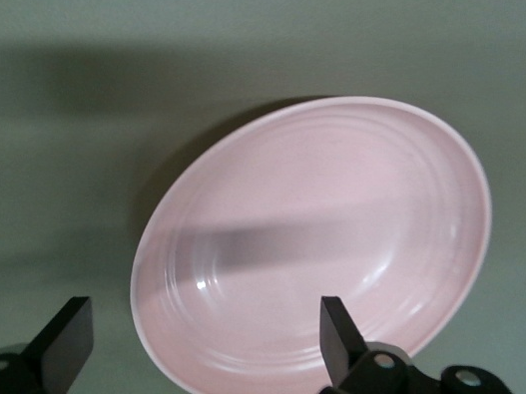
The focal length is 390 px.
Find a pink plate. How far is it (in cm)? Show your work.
Location: (317, 243)
Edges: (133, 313), (486, 180)
Apparent size = √((486 - 133)² + (313 - 180)²) = 377 px
Actual size ≈ 19.1 cm
Distance from the camera = focal length · actual size / apparent size = 390 · 19.1 / 377 = 19.8 cm
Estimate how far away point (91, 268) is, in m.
0.20
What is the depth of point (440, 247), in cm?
22.5
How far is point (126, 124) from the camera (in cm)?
17.3
